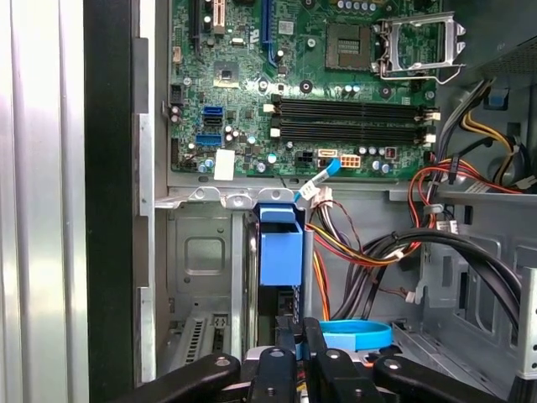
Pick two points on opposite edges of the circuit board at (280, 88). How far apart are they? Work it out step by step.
Physical size ≈ 24.4 cm
Edge pixels: (171, 87), (435, 90)
Apparent size = √((435 − 171)² + (90 − 87)²) = 264 px
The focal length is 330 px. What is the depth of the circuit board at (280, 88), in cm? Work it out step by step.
Distance from the camera = focal length × physical size ÷ apparent size = 330 × 24.4 ÷ 264 = 30.5 cm
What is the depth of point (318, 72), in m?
0.301
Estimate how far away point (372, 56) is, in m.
0.304
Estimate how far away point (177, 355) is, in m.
0.239
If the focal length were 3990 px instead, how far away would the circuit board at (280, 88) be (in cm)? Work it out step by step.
Distance from the camera = focal length × physical size ÷ apparent size = 3990 × 24.4 ÷ 264 = 368.8 cm
